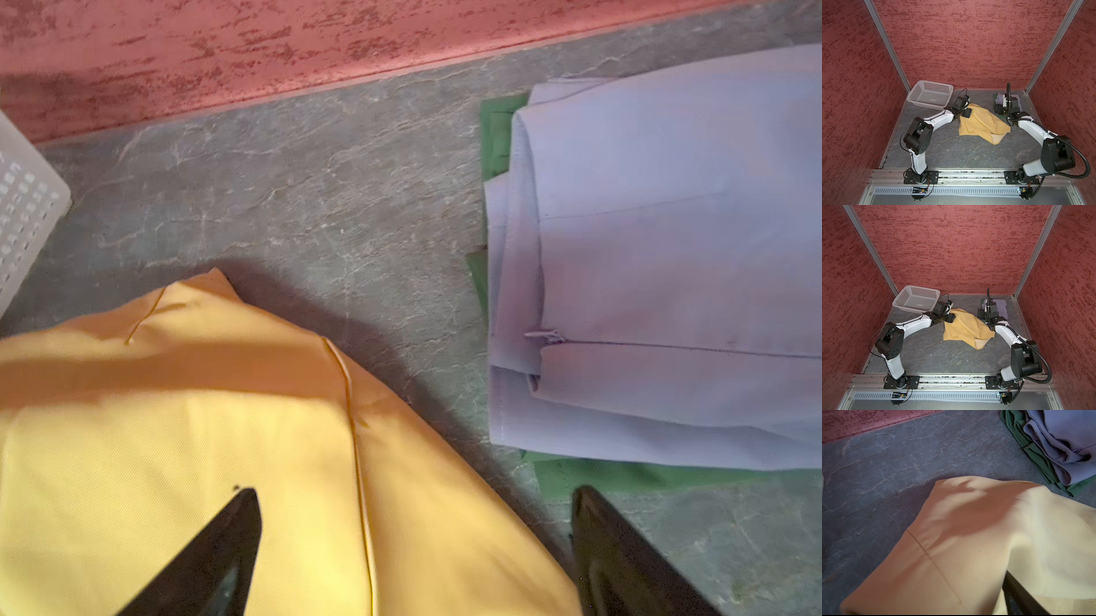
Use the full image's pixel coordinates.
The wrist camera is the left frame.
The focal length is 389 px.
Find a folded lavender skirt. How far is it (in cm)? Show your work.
Pixel: (731, 256)
Edges: (727, 57), (727, 469)
Size in pixels = 469 - 57 = 412 px
Physical size ≈ 20.6 cm
Depth = focal length · physical size / size in pixels = 389 · 20.6 / 412 = 19.5 cm
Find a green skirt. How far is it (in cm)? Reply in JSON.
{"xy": [611, 476], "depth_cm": 20.7}
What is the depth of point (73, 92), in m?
0.427
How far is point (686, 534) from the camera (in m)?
0.198
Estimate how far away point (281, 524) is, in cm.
19.3
